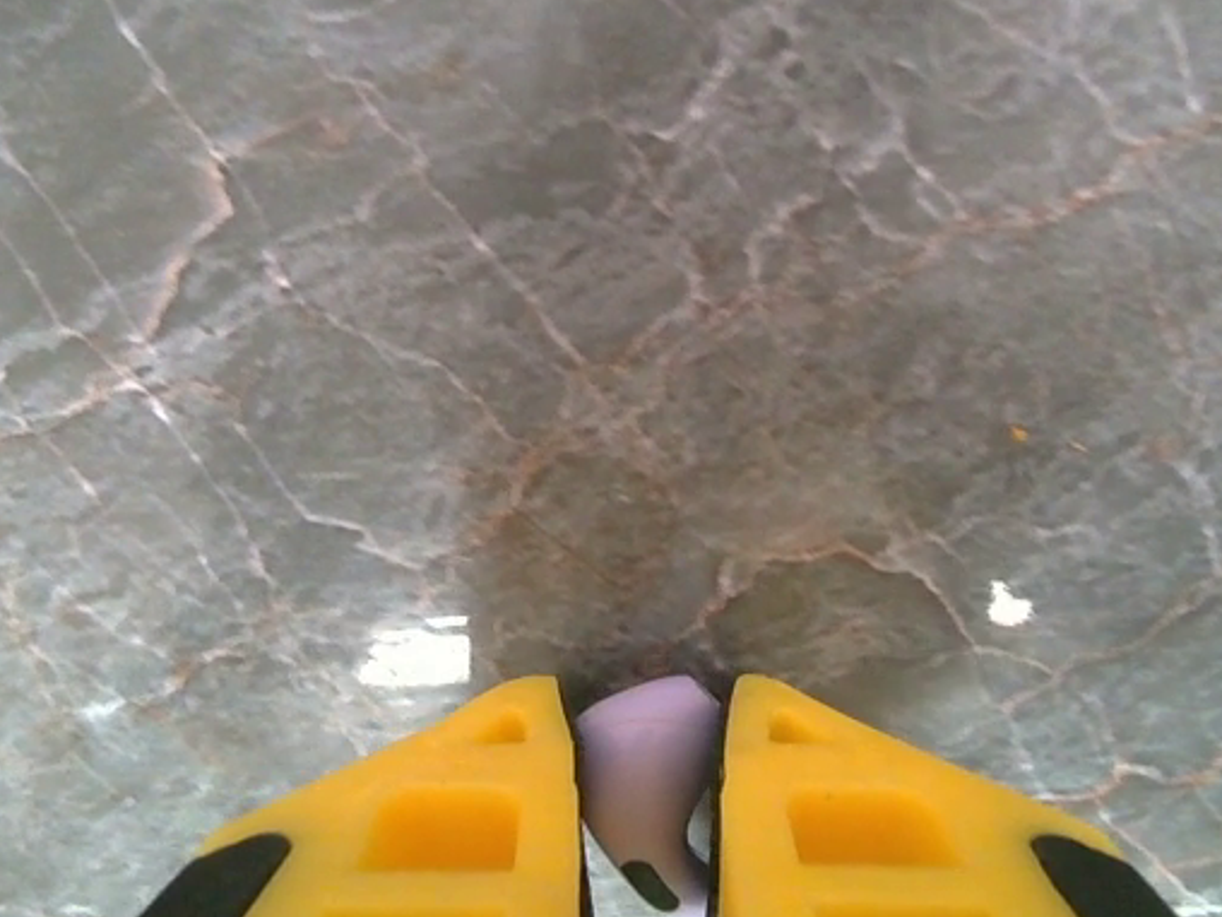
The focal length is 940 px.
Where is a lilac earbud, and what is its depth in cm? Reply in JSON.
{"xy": [648, 752], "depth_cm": 8.8}
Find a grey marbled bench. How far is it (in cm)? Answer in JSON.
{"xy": [600, 172], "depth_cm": 7.9}
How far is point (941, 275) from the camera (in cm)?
7.9
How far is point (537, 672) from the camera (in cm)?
9.5
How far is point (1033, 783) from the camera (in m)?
0.094
